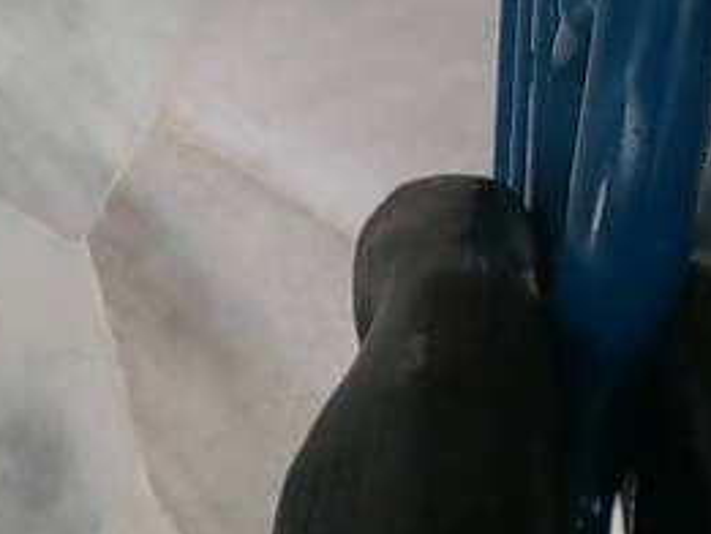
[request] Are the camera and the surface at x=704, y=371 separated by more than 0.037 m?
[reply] yes
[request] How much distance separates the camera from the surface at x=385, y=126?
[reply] 0.64 m
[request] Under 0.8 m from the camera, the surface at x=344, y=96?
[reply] yes
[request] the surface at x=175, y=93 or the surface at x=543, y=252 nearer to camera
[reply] the surface at x=543, y=252
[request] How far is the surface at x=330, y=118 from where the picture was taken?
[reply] 0.64 m
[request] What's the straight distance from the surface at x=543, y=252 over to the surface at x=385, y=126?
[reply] 0.56 m
